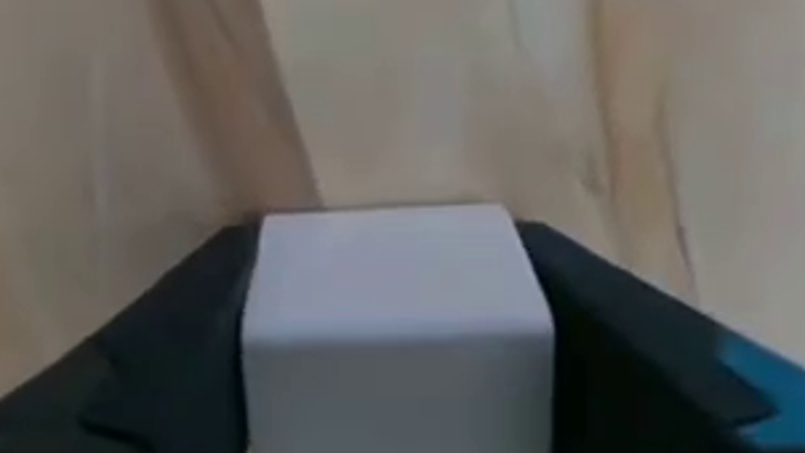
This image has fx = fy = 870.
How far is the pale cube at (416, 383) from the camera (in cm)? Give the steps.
Physical size ≈ 3.0 cm
Edge pixels: (243, 383), (553, 383)
Apparent size = 553 - 243 = 310 px
Depth = focal length * physical size / apparent size = 870 * 3.0 / 310 = 8.4 cm
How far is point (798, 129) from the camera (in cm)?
10.4
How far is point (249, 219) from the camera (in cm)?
11.1
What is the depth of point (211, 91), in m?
0.106
